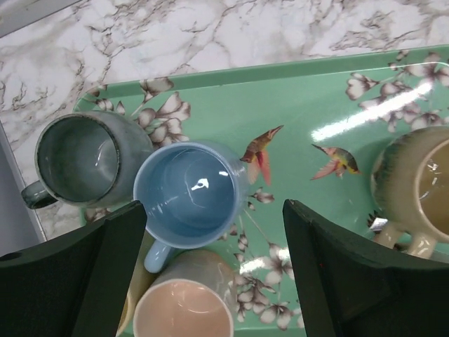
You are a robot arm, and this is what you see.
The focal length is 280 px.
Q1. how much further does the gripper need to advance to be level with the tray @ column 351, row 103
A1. It's 16.5 centimeters.

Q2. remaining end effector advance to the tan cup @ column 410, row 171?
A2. Roughly 5.6 centimeters ahead of the tips.

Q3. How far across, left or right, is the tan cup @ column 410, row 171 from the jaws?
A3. It's 15.3 centimeters right.

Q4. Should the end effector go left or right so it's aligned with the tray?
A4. Should be right.

